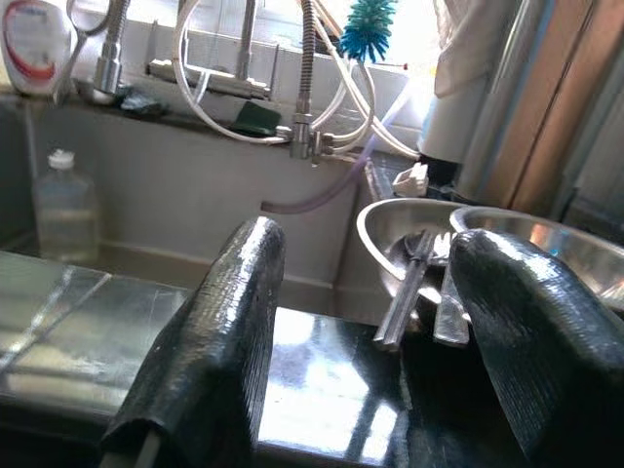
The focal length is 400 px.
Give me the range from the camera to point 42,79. approx. 22.3 inches
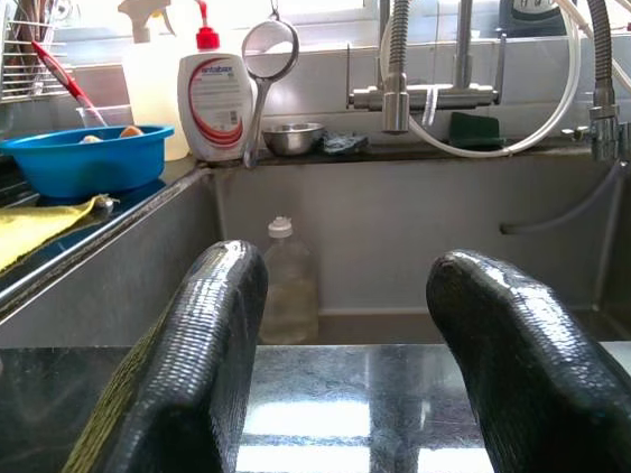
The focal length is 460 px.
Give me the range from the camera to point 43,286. approx. 10.7 inches
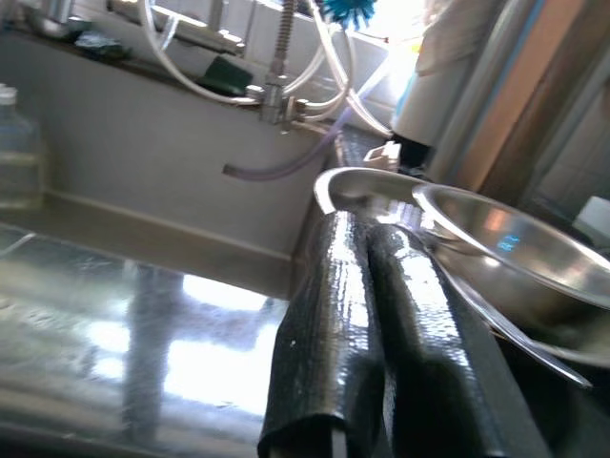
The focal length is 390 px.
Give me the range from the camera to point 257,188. approx. 22.8 inches
